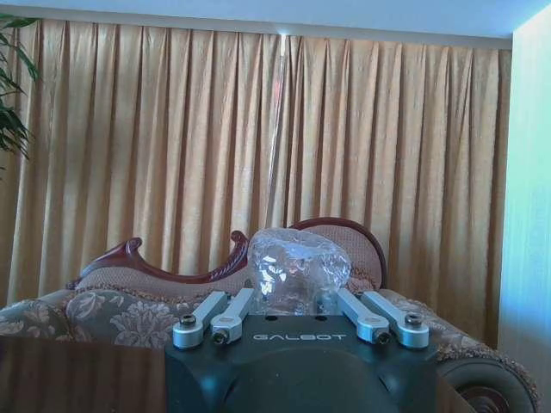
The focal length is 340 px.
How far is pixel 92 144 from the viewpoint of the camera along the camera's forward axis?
238.1 centimetres

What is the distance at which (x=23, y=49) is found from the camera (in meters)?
2.354

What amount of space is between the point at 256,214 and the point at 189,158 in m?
0.617

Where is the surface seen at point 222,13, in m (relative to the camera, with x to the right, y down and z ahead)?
(-0.304, -1.203, 2.055)

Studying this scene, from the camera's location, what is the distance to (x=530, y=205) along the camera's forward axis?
5.753ft

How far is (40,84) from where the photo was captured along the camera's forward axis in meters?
2.379

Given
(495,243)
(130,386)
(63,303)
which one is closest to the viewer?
(130,386)

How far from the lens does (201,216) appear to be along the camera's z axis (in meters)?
2.362

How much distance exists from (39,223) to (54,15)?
4.740 ft

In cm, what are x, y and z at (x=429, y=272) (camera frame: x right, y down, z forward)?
(110.1, 44.6, 234.9)

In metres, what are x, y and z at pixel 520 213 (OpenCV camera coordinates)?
(1.362, 0.028, 1.831)

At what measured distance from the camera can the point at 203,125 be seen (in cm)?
237.4

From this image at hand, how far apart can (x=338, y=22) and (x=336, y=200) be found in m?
1.145

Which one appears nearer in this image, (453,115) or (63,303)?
(63,303)

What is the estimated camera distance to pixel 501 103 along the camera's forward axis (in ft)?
7.785

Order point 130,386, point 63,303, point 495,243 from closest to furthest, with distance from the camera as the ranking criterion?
1. point 130,386
2. point 63,303
3. point 495,243

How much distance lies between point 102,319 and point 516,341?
2.108 meters

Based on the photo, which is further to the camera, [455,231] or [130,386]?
[455,231]

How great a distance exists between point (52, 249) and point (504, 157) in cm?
323.9

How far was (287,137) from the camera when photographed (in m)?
2.385

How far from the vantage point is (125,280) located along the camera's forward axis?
172.9cm

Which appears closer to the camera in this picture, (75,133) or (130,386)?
(130,386)

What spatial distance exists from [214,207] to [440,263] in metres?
1.631
